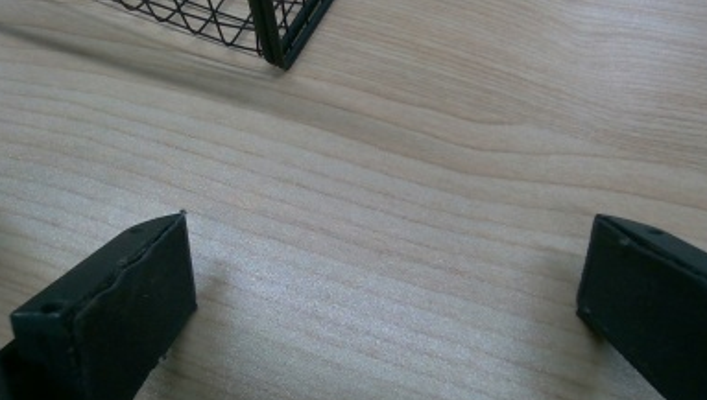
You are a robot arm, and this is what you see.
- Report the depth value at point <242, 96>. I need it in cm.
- Approximately 12.5 centimetres.
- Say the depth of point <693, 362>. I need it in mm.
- Depth: 61 millimetres.
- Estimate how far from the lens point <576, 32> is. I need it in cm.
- Roughly 13.8 centimetres from the viewpoint.
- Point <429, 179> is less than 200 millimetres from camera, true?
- yes
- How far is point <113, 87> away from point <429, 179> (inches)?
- Roughly 4.1 inches.
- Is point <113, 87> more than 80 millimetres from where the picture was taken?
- yes
